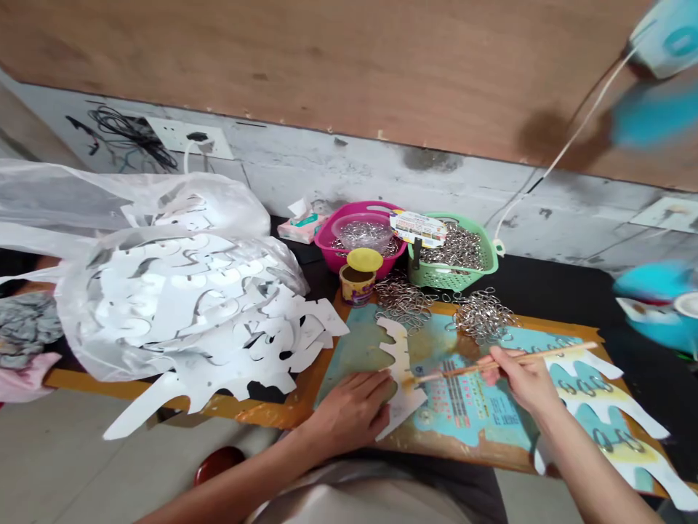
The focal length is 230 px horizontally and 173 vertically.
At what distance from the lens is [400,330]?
0.430 m

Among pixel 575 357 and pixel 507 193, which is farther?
pixel 507 193

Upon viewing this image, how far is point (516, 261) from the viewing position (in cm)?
108.9

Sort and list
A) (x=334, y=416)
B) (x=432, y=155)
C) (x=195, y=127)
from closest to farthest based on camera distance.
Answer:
(x=334, y=416)
(x=432, y=155)
(x=195, y=127)

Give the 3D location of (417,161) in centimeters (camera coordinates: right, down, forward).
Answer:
(15.3, -29.4, 48.9)

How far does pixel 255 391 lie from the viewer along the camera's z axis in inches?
14.57

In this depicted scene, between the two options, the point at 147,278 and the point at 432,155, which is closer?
the point at 147,278

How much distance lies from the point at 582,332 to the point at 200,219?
0.876m

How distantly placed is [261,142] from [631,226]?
0.928 meters

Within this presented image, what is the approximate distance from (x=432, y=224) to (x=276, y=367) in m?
0.508

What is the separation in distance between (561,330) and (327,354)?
50.4 cm

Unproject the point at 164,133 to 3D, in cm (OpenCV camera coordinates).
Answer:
(-41.8, -39.5, 61.7)

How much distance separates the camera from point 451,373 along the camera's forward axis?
30.9 cm

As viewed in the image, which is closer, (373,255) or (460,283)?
(373,255)

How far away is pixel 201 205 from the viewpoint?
0.543 m

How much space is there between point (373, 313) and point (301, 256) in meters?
0.283

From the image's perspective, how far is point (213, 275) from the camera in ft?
1.225

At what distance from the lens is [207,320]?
1.169 feet

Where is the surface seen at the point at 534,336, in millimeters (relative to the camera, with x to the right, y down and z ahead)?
(392, 209, 418)

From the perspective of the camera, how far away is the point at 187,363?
1.203ft

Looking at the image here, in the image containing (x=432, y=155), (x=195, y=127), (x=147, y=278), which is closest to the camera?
(x=147, y=278)

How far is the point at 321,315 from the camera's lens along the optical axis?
1.475 feet

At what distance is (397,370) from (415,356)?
0.148 feet
